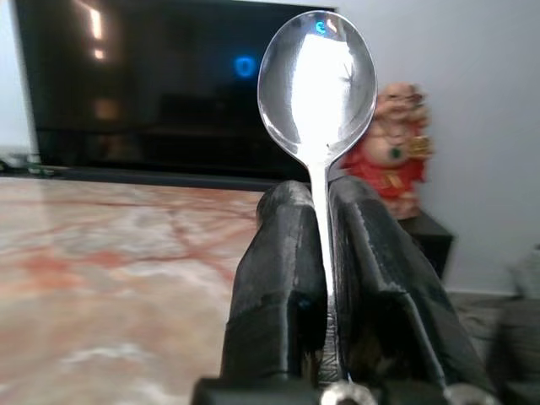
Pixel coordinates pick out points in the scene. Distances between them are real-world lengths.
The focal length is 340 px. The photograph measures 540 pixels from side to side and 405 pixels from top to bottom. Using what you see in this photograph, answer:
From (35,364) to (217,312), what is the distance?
0.171m

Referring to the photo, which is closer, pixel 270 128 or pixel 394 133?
pixel 270 128

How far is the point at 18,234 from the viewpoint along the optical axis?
541 millimetres

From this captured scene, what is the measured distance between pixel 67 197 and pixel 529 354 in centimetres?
114.1

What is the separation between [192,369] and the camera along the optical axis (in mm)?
307

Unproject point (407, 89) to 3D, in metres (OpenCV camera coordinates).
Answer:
(0.475, -0.380, 1.165)

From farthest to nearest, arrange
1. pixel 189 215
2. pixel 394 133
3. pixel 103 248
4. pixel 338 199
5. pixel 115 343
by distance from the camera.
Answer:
pixel 394 133
pixel 189 215
pixel 103 248
pixel 115 343
pixel 338 199

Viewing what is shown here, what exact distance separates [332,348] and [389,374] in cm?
1.3

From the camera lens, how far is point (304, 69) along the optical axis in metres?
0.115

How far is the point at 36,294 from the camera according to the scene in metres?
0.399

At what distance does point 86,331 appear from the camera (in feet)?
1.132

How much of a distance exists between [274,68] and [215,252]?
1.422 feet

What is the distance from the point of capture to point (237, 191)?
33.83 inches

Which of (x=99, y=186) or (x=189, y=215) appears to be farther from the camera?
(x=99, y=186)

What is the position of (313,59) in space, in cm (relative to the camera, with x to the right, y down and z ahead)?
(1.5, -4.7, 11.5)

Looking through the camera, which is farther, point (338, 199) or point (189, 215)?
point (189, 215)

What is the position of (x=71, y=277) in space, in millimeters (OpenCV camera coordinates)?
(-254, 99, 436)

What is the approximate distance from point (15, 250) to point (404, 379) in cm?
58.3

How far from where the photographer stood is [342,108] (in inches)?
4.45

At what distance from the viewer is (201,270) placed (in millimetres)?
470

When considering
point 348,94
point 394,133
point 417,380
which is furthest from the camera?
point 394,133

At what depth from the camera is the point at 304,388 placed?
5.1cm

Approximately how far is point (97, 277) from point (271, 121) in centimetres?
41.2
